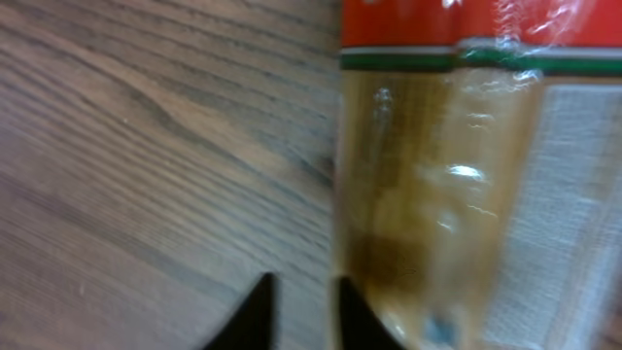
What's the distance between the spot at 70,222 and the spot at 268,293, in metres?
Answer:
0.124 metres
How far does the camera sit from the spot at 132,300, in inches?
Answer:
6.1 inches
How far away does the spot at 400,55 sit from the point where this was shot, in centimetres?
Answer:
9.7 centimetres
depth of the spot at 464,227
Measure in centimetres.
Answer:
10.2 centimetres
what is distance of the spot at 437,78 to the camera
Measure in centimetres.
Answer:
9.5 centimetres
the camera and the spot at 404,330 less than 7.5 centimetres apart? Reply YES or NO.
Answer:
NO
